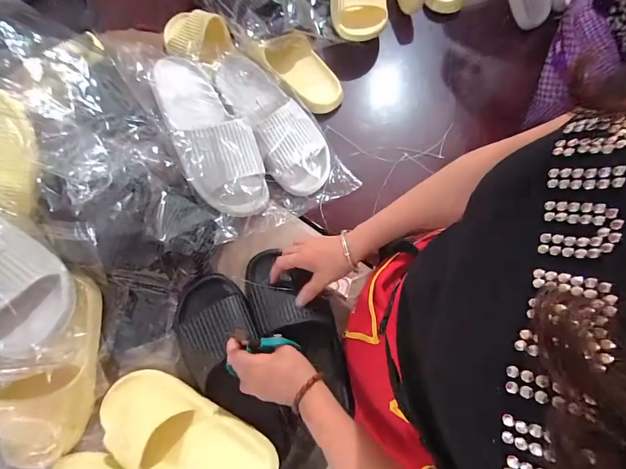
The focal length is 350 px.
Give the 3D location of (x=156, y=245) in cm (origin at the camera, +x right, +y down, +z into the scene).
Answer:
(-20.8, 1.4, 46.0)

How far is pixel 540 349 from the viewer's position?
0.499 feet

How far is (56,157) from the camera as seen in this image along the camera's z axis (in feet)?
1.424

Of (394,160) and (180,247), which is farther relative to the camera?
(394,160)

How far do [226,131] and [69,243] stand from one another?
248mm

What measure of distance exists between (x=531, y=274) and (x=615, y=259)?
0.034 m

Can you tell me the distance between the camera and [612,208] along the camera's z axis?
0.163 m

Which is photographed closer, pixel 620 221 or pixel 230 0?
pixel 620 221

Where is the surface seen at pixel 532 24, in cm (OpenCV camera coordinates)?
(42.7, -40.7, 67.0)

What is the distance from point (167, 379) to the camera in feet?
1.526

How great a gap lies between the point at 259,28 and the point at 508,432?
24.39 inches

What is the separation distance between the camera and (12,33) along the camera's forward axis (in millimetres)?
430

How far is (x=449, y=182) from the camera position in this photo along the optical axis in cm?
39.1

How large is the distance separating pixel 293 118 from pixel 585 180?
450 millimetres

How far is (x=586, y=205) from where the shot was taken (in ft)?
0.563

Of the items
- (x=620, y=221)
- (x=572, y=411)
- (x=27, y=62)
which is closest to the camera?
(x=572, y=411)

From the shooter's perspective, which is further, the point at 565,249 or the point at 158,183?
the point at 158,183

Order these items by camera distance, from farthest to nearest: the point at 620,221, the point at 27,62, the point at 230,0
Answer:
the point at 230,0, the point at 27,62, the point at 620,221

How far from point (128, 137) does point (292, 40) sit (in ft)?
1.046

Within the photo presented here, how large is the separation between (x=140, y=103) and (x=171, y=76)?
0.194 ft

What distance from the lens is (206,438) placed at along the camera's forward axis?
43.5cm

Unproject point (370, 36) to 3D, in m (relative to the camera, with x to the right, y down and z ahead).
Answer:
(0.105, -0.361, 0.629)

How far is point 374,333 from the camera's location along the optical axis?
37.9cm
